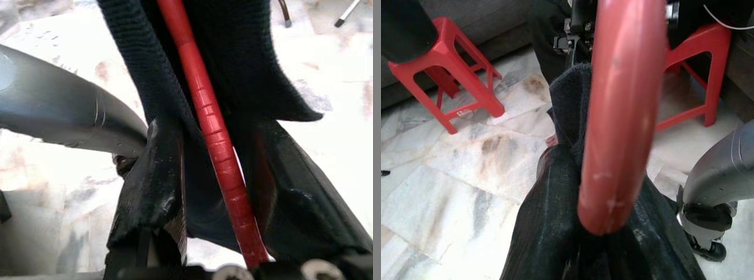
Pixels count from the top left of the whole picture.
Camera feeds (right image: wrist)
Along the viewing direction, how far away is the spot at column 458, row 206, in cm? Roughly 100.3 centimetres.
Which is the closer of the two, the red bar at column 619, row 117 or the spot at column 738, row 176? That's the red bar at column 619, row 117.
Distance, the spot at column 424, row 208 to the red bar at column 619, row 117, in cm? The distance is about 123.0 centimetres.
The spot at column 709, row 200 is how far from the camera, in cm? The spot at column 709, row 200 sits about 38.6 centimetres away.
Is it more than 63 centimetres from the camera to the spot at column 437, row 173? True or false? true
